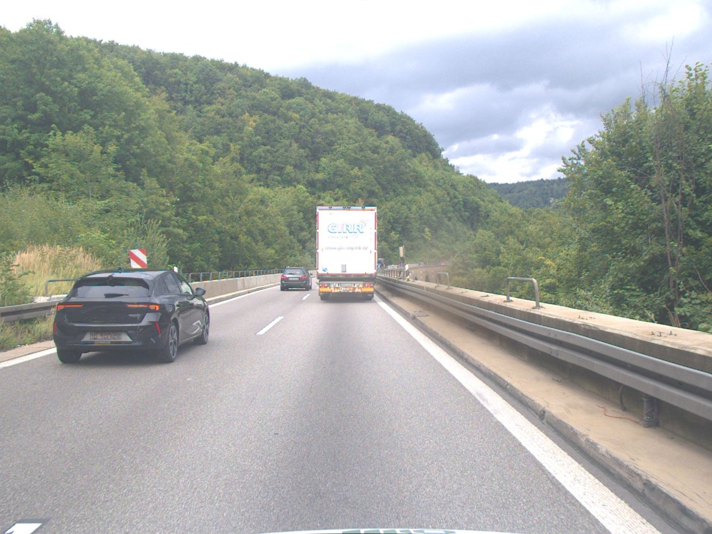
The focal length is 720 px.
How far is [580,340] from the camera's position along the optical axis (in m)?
7.72

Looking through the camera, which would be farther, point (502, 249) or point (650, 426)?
point (502, 249)

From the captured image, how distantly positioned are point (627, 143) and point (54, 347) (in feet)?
51.1

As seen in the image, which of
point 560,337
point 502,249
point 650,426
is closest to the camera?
point 650,426

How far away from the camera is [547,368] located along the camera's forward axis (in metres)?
9.51

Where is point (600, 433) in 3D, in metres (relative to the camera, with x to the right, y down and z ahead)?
(2.10, 1.36, 6.16)

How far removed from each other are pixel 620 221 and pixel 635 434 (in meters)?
12.7

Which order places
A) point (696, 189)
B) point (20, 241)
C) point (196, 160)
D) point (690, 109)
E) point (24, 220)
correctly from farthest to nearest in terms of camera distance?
point (196, 160) > point (24, 220) > point (20, 241) > point (690, 109) > point (696, 189)

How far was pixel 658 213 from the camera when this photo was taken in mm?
16918

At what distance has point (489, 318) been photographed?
12.4 metres

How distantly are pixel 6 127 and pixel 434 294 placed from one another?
1623 inches

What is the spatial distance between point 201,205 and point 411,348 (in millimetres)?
50647

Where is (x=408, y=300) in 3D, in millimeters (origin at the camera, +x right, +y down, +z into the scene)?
(2184, 1327, 29888)

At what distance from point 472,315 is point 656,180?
593 centimetres

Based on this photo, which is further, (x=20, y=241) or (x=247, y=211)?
(x=247, y=211)

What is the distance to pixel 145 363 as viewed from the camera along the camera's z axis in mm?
10088

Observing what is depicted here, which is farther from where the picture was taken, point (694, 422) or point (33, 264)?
point (33, 264)

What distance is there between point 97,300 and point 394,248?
68.0 feet

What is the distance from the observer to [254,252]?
248 ft

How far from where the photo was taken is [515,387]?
28.3 ft

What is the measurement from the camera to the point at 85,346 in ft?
32.0

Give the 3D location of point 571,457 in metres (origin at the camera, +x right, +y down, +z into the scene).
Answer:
(1.78, 1.50, 5.95)

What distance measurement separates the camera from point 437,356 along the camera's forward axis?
12.6 metres
